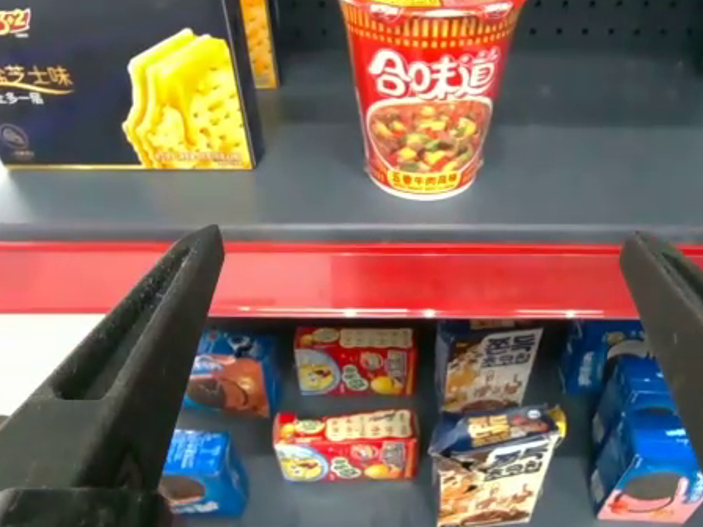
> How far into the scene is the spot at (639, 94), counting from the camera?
Approximately 392 millimeters
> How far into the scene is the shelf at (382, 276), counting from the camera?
Approximately 270 millimeters
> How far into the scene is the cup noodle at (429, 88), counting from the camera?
Approximately 245 millimeters
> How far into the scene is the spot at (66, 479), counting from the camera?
Approximately 67 millimeters
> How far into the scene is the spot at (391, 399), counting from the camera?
Approximately 661 millimeters
